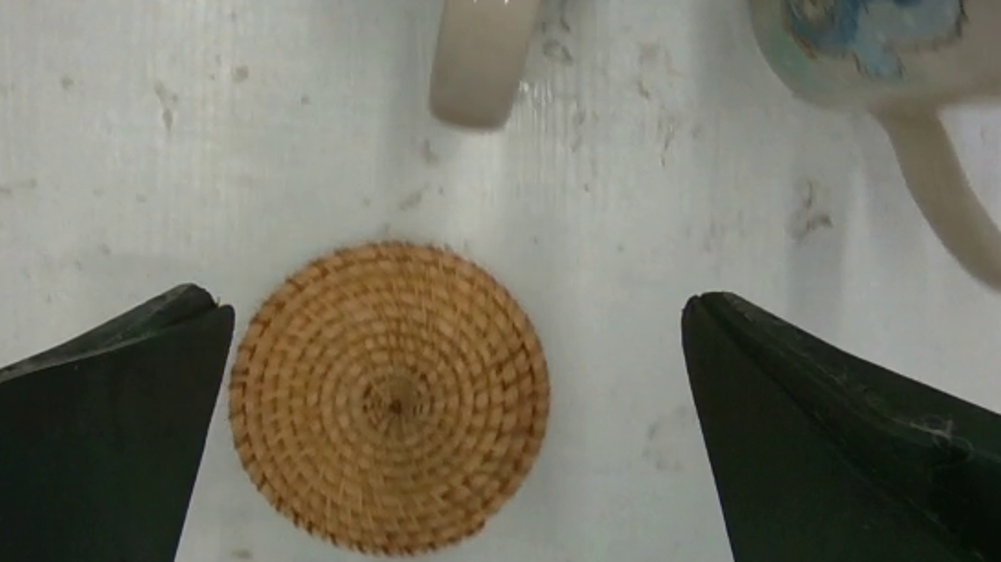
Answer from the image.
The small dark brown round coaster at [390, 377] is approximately 10.6 cm in width.
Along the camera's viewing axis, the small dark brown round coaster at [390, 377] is 26.9 cm out.
